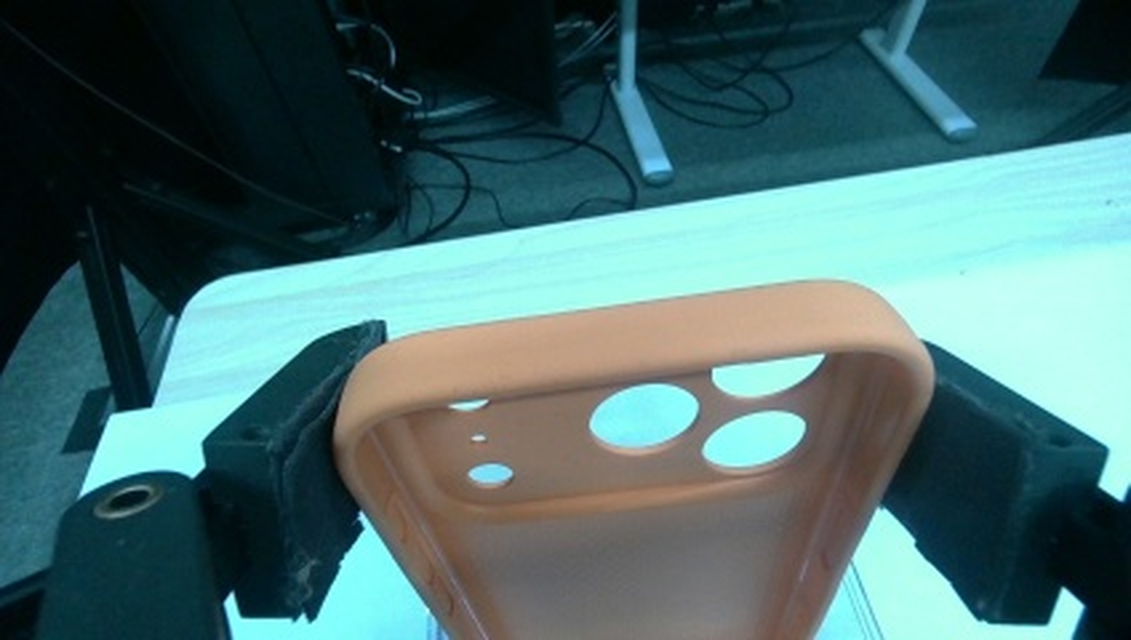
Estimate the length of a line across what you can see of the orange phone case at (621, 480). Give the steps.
True size ≈ 7.3 cm
Edge pixels: (364, 511), (905, 447)
Apparent size = √((905 − 364)² + (511 − 447)²) = 545 px
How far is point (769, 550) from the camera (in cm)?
9.9
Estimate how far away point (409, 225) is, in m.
1.336
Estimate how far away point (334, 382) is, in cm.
7.9
